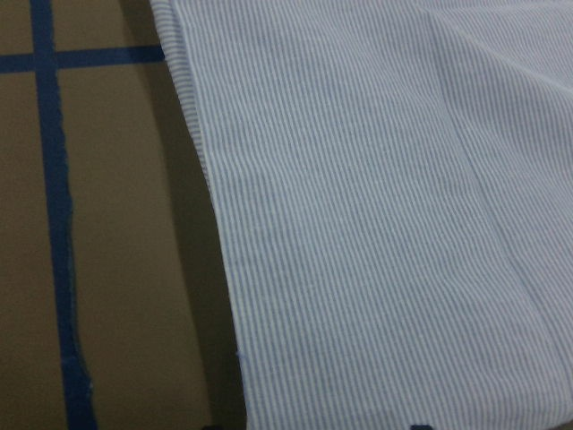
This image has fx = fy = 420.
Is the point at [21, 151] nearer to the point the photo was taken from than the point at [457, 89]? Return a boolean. True
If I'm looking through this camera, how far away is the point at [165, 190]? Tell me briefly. The camera is 18.2 centimeters from the point at [165, 190].
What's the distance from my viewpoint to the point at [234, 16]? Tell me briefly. Maybe 19.6 centimeters.
